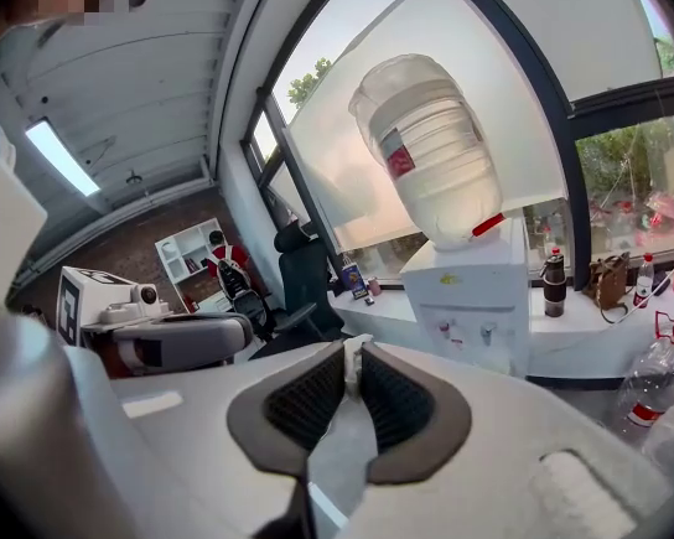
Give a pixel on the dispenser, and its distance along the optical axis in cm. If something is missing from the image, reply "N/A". <472, 300>, 34.5 centimeters
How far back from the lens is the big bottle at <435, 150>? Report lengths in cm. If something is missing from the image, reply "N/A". 29.3 centimeters
